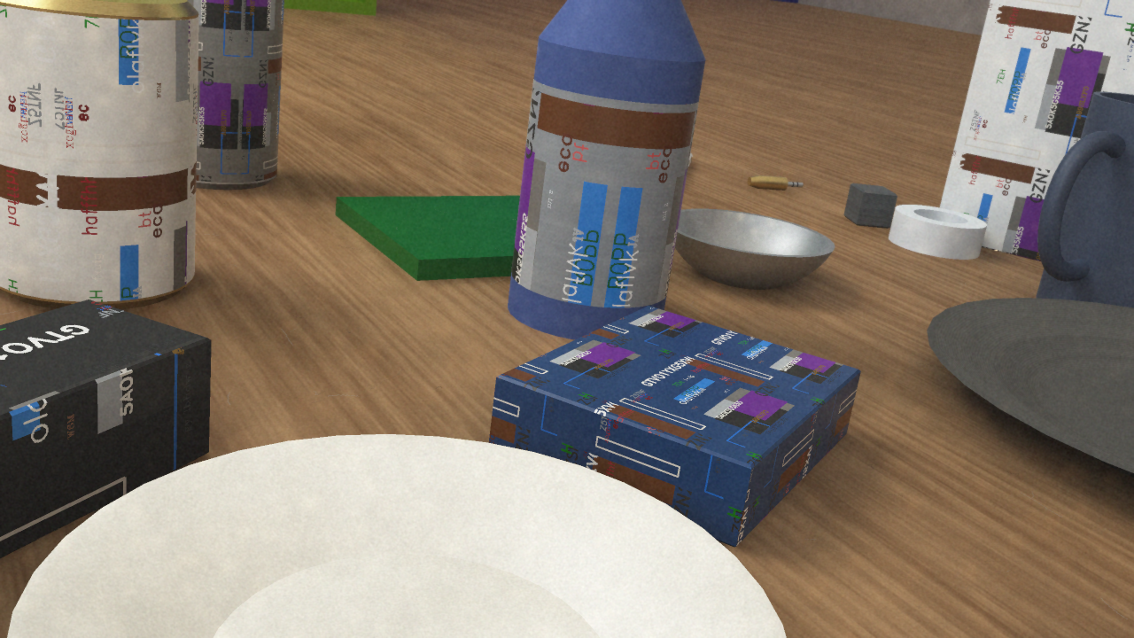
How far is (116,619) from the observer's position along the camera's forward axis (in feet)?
0.71

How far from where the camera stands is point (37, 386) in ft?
0.84

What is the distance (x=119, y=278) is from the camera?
0.40 m

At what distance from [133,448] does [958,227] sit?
19.88 inches

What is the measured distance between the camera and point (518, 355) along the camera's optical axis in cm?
41.3

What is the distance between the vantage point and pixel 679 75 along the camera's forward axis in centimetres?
41.0

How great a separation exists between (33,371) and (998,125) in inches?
22.72

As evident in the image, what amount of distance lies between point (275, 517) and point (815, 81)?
1.44 meters

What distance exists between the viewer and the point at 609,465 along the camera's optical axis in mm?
313

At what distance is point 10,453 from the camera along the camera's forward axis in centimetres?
24.6

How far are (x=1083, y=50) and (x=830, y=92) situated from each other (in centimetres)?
83.2

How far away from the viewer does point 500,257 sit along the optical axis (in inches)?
19.66

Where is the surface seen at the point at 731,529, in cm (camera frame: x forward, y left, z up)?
(29.7, -4.4, -5.7)

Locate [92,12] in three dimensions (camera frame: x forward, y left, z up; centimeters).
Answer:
(36.3, 15.7, 10.1)

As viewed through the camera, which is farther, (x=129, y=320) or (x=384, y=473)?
(x=129, y=320)

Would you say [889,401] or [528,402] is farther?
[889,401]

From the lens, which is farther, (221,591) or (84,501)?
(84,501)
